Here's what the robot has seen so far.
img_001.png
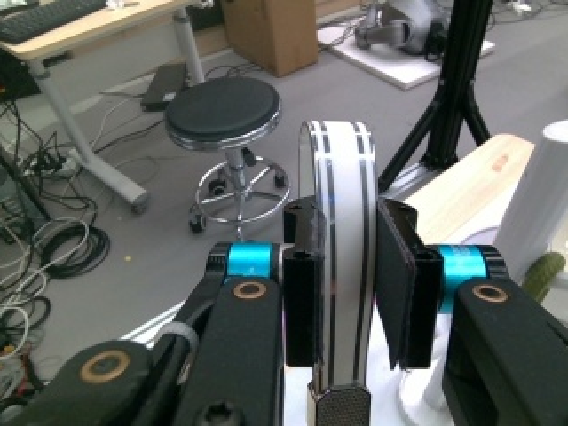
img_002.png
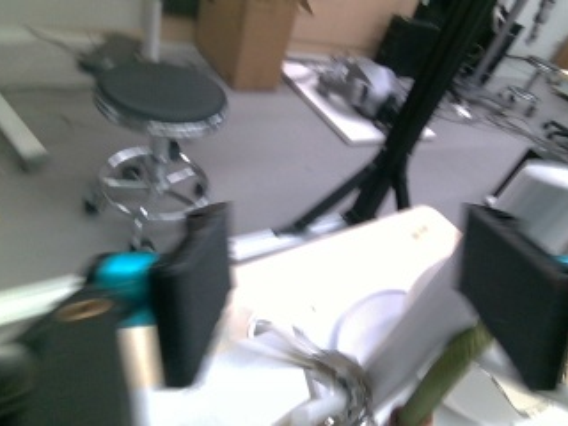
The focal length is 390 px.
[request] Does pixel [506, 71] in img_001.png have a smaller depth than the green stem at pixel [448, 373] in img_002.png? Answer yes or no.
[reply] no
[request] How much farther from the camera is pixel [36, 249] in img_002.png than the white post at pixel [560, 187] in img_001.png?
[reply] 93 centimetres
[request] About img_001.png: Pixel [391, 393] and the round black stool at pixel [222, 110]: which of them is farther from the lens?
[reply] the round black stool at pixel [222, 110]
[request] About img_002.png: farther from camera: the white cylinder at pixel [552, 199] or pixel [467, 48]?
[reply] pixel [467, 48]
